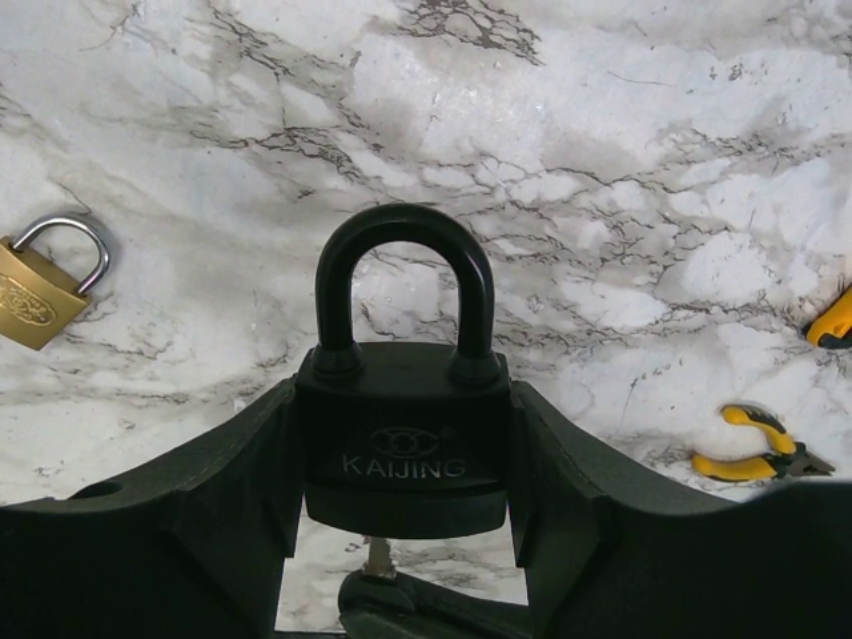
> If a sonar at the camera pinged, whose echo would come back first, the black padlock at pixel [406, 420] or the brass padlock at pixel [43, 298]?
The black padlock.
> Would pulling the black padlock at pixel [406, 420] toward the brass padlock at pixel [43, 298] mean dragging it to the right in the image?
No.
> Zoomed in at the top of this image and scrolling down, which of the black padlock at pixel [406, 420] or the brass padlock at pixel [43, 298] comes into view first?
The brass padlock.
> To slide the black padlock at pixel [406, 420] until it touches the brass padlock at pixel [43, 298], which way, left or right, must the black padlock at pixel [406, 420] be pushed as seen in the image?
Left.
> At a constant speed, which of the brass padlock at pixel [43, 298] or the black padlock at pixel [406, 420] would the camera reach sooner if heading straight for it?
The black padlock.
> Viewing this photo on a small screen that starts at the top and scrolls down, which of the black padlock at pixel [406, 420] or the brass padlock at pixel [43, 298] comes into view last?
The black padlock.
